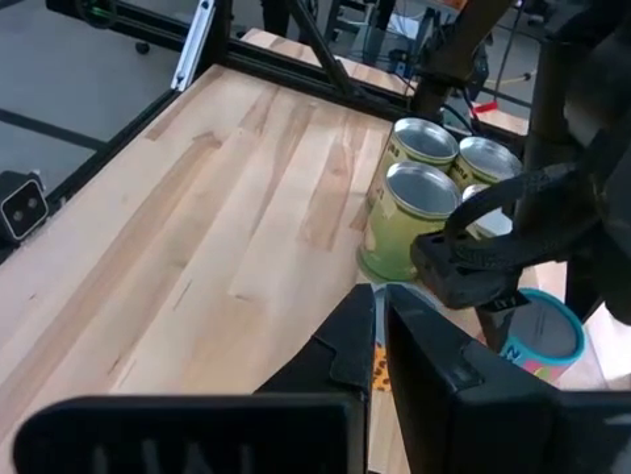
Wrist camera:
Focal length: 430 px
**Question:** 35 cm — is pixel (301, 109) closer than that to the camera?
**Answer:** No

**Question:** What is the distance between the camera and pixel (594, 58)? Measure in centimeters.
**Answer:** 16.0 cm

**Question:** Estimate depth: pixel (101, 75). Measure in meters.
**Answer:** 2.212 m

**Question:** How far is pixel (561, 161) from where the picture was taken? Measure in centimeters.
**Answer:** 22.0 cm

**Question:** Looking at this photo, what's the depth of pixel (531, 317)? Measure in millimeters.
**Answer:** 298 mm

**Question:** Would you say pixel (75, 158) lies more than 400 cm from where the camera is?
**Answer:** No

